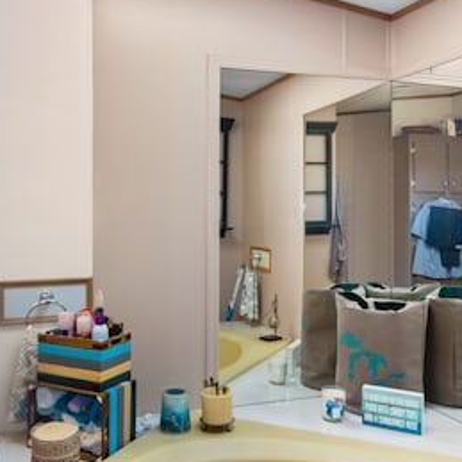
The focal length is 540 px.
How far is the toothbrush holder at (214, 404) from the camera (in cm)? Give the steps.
Edge pixels: (216, 383), (216, 431)
Real size ≈ 17.8 cm
Size in pixels = 431 − 383 = 48 px
Distance from the camera = focal length × real size / size in pixels = 540 × 17.8 / 48 = 200.2 cm
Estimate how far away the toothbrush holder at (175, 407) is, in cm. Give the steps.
Edge pixels: (175, 387), (175, 433)
Real size ≈ 16.8 cm
Size in pixels = 433 − 387 = 46 px
Distance from the camera = focal length × real size / size in pixels = 540 × 16.8 / 46 = 197.2 cm
